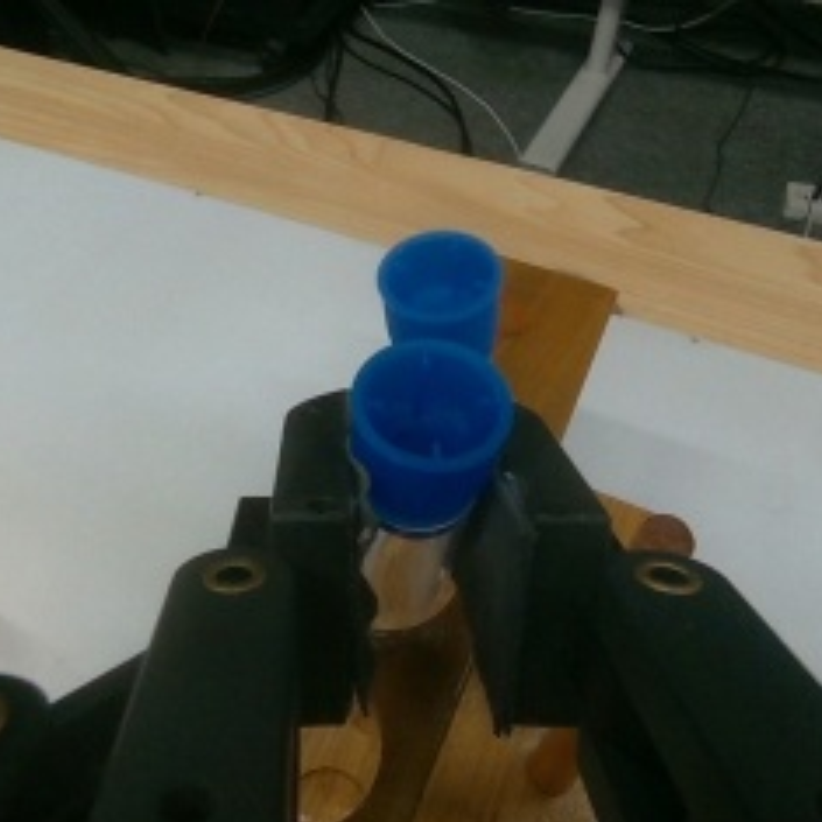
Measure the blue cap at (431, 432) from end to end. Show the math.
Real size ≈ 2.1 cm
Edge pixels: (431, 344), (431, 529)
Size in the image = 529 − 344 = 185 px
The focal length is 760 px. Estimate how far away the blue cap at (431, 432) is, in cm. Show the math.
Depth = focal length × real size ÷ size in the image = 760 × 2.1 ÷ 185 = 8.6 cm
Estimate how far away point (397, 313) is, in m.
0.081
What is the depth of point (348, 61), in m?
1.621
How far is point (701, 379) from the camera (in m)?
0.246
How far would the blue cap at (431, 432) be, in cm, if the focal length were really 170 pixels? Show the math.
Depth = focal length × real size ÷ size in the image = 170 × 2.1 ÷ 185 = 1.9 cm
